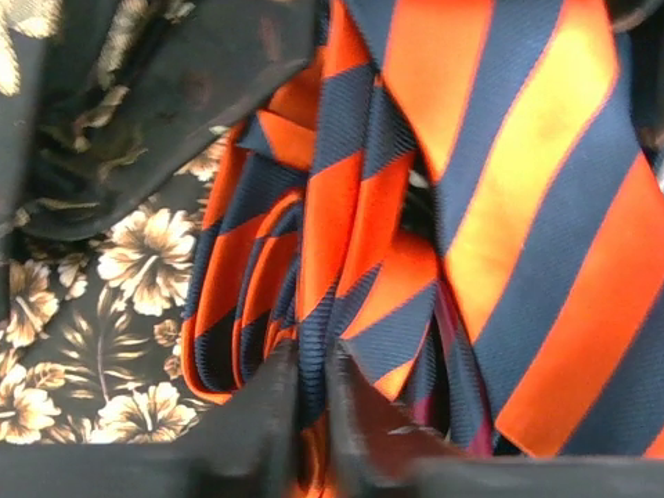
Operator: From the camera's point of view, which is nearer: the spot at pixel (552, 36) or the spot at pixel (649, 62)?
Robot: the spot at pixel (552, 36)
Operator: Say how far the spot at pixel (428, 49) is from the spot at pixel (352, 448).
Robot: 9.8 cm
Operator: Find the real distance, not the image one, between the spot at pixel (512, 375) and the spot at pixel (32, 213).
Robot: 12.9 cm
